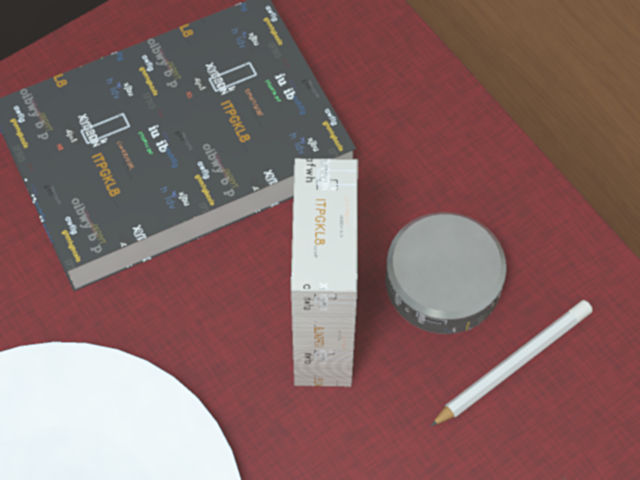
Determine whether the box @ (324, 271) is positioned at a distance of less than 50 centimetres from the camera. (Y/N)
N
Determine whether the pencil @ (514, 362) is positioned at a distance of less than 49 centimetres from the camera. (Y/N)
N
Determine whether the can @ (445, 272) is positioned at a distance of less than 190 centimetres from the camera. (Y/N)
Y
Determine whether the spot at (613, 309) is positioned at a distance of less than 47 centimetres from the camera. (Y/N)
N
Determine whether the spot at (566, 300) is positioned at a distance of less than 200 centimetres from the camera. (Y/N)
Y
